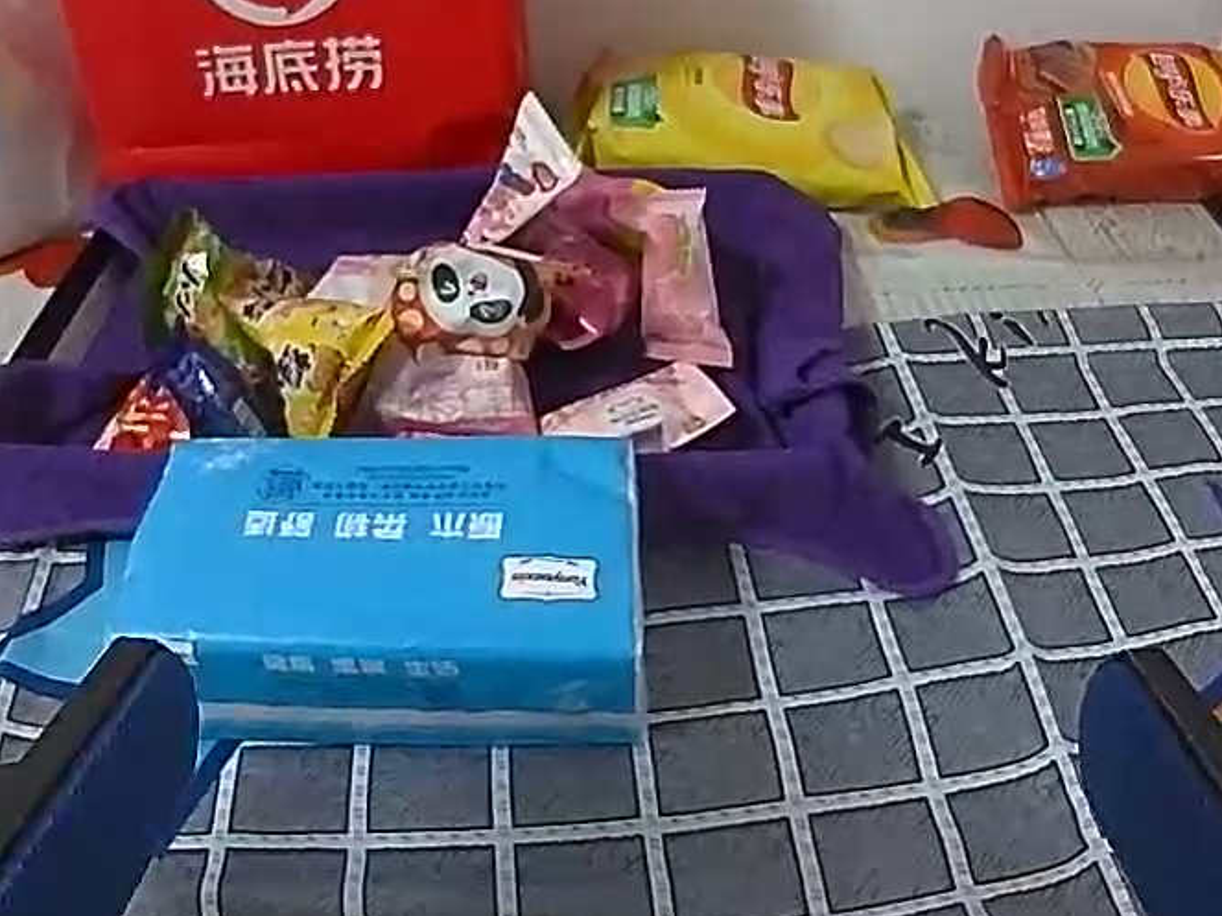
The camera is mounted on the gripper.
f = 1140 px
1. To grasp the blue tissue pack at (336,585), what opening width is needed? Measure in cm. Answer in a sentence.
That'd be about 9 cm.
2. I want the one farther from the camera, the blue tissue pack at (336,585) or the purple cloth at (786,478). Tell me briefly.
The purple cloth, by depth.
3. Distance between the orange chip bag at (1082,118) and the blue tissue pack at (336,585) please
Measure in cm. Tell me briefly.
48 cm
